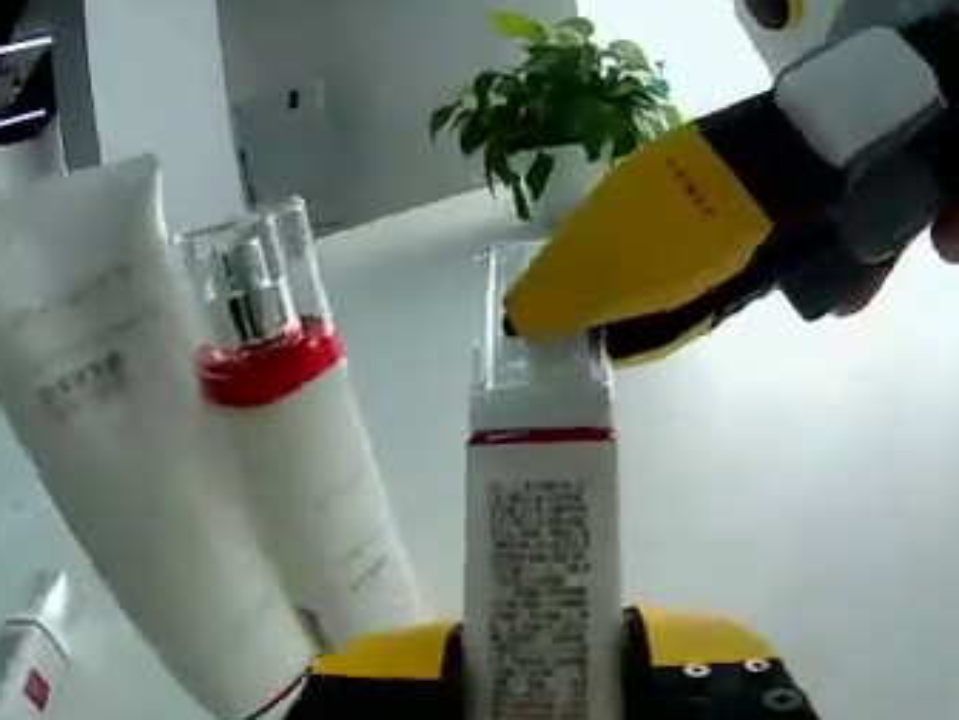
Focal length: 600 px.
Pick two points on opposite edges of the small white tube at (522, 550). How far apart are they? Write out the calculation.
Actual size ≈ 2.7 cm
Endpoints: (469, 551), (620, 549)
Size in the image = √((620 − 469)² + (551 − 549)²) = 151 px
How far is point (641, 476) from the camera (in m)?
0.290
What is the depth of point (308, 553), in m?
0.157
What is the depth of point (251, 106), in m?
3.190
